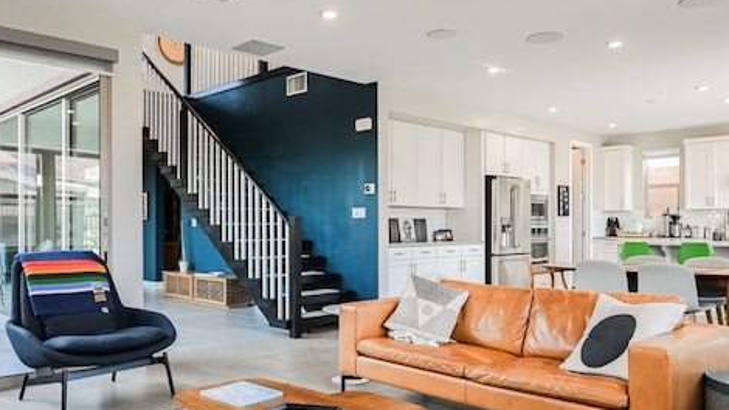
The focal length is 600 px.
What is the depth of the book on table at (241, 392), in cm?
263.3
